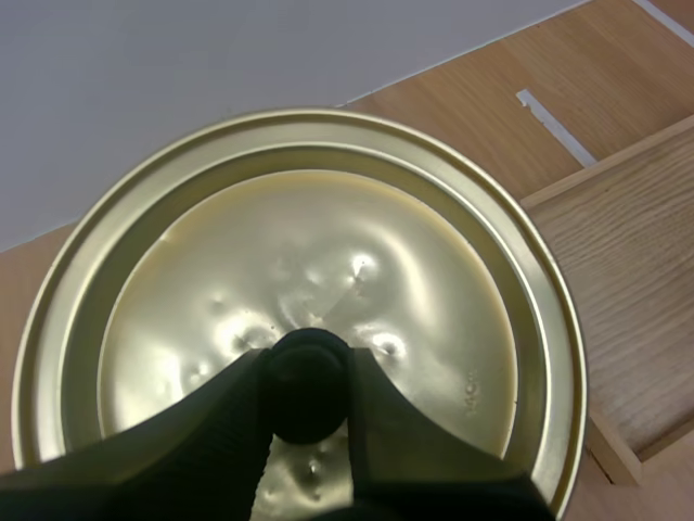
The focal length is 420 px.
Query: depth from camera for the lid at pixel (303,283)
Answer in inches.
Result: 6.1 in.
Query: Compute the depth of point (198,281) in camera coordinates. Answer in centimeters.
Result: 15.2 cm.
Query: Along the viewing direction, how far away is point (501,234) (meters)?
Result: 0.153 m.
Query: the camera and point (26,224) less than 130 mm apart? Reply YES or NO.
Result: NO.
